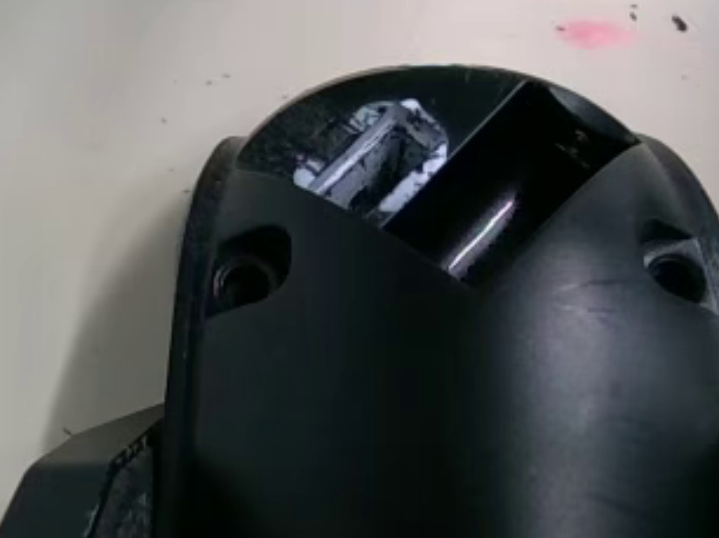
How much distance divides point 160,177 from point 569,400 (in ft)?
0.239

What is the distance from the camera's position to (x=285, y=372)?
0.273 feet

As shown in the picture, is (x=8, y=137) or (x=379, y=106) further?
(x=8, y=137)

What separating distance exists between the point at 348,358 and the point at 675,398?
0.030 metres

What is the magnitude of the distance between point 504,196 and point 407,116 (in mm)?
14

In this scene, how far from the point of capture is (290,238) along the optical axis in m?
0.091

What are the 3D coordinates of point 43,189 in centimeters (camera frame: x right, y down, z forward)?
(-4.5, -1.1, 13.1)

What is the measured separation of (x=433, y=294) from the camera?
85mm

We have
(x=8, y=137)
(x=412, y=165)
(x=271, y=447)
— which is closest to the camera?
(x=271, y=447)

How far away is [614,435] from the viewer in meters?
0.080

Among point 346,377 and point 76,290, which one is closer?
point 346,377

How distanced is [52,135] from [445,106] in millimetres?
64

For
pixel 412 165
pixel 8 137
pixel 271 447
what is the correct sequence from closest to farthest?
pixel 271 447
pixel 412 165
pixel 8 137

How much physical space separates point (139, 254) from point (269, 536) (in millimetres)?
58

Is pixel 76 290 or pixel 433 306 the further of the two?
pixel 76 290

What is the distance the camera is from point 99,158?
0.134 m

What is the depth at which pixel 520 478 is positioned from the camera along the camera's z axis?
7.8 centimetres

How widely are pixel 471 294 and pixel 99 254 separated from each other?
0.199ft

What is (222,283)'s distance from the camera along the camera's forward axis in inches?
3.59

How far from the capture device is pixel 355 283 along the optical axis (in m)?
0.087

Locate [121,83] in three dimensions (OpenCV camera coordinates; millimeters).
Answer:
(-36, -28, 141)

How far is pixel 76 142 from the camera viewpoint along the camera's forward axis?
0.444ft

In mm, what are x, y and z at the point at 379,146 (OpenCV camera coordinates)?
(2, -13, 102)
